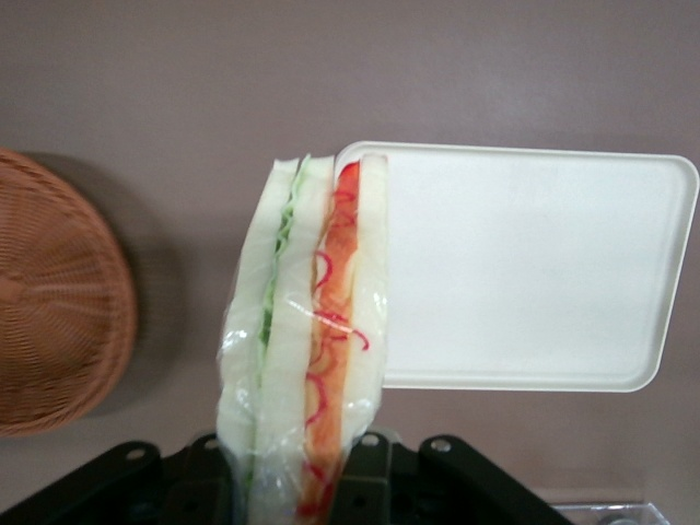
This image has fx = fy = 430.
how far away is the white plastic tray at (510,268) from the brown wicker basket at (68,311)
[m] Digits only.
0.479

